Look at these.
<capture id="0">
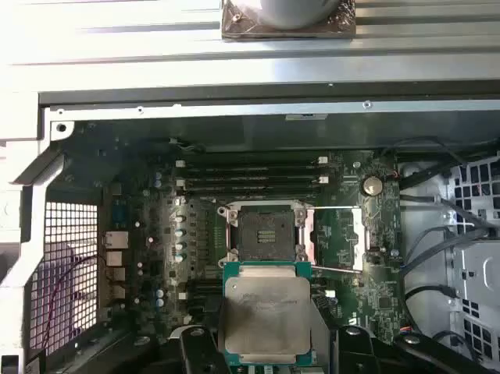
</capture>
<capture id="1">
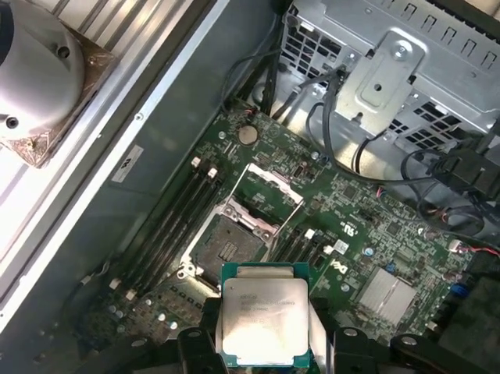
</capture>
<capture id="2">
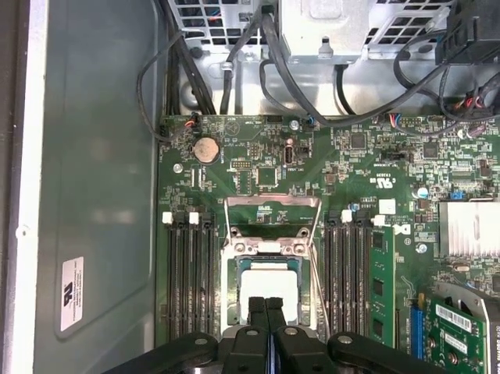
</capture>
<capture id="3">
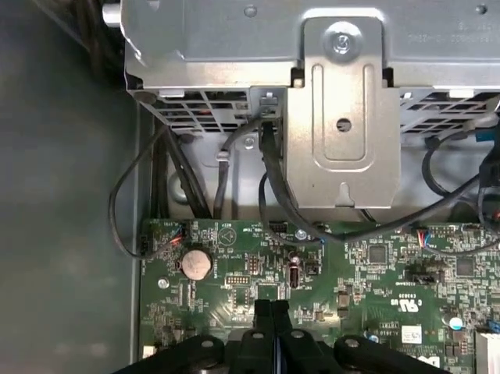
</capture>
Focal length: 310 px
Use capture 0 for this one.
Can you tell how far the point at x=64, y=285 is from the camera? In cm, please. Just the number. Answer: 24.2
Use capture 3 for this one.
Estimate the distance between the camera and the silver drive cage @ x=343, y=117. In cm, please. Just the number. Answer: 13.3
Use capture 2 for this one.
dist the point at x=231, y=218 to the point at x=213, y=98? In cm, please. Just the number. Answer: 10.8
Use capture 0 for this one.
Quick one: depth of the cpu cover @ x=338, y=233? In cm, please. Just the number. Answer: 32.7
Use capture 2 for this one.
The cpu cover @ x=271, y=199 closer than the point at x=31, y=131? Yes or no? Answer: No.
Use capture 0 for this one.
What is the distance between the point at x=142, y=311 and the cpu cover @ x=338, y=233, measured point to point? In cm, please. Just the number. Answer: 22.2
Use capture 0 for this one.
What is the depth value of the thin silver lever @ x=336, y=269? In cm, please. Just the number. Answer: 32.4
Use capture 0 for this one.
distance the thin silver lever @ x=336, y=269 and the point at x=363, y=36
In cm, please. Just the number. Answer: 27.4
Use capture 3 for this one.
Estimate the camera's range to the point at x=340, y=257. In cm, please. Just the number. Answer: 21.0
